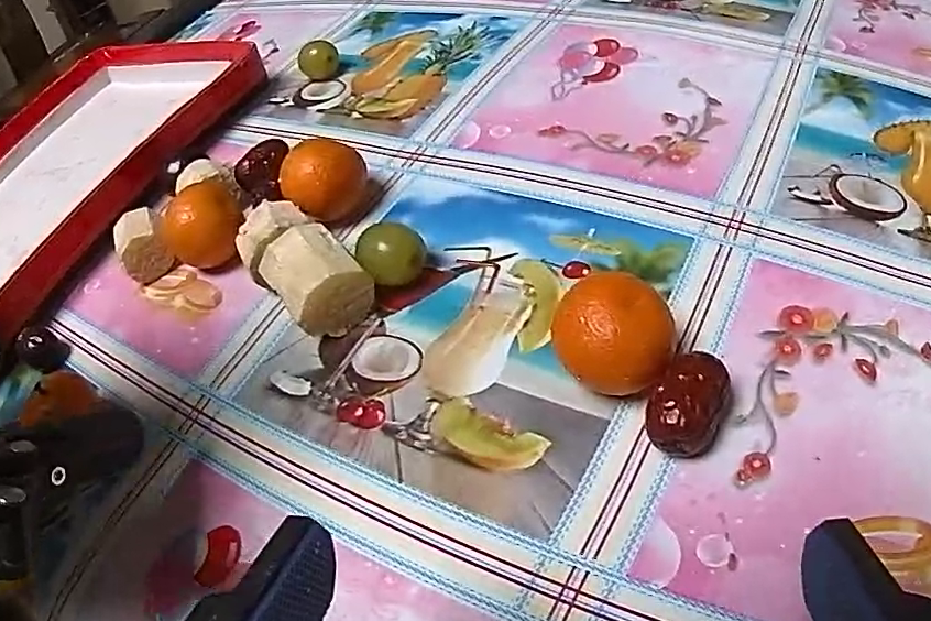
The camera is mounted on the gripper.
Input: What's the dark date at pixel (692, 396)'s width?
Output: It measures about 2.3 centimeters.
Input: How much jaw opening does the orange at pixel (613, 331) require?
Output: 3.6 centimeters, roughly.
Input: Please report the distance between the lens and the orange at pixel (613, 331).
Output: Around 18.9 centimeters.
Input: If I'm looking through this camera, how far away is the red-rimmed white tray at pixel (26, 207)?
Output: 31.4 centimeters.
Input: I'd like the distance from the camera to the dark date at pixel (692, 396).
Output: Depth: 18.3 centimeters.
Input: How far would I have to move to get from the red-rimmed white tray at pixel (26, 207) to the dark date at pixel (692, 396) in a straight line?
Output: I get 40.4 centimeters.
